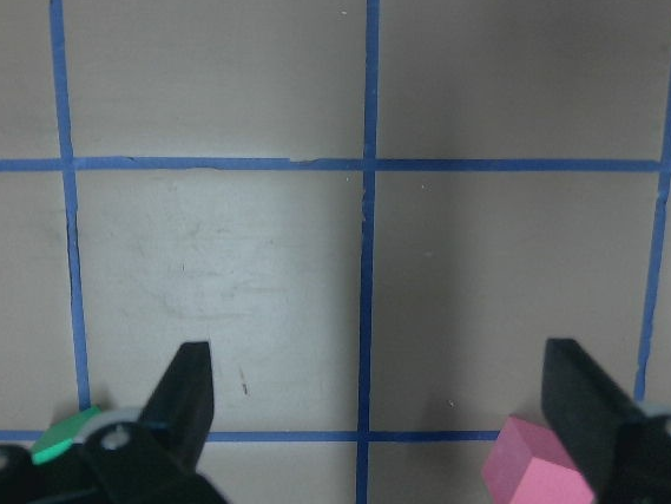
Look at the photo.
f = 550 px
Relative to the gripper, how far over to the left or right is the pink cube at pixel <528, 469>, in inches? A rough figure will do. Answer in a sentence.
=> The left-right offset of the pink cube at pixel <528, 469> with respect to the end effector is 5 in right.
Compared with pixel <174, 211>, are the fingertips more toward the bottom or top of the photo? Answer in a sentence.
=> The fingertips are nearer the bottom of the photo than pixel <174, 211>.
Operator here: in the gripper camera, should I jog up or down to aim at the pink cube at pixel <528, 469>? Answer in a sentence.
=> To aim directly at the pink cube at pixel <528, 469>, the end effector must shift, in its own camera frame, down.
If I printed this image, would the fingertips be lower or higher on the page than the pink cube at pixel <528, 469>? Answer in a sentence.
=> In the image, the fingertips appear higher than the pink cube at pixel <528, 469>.
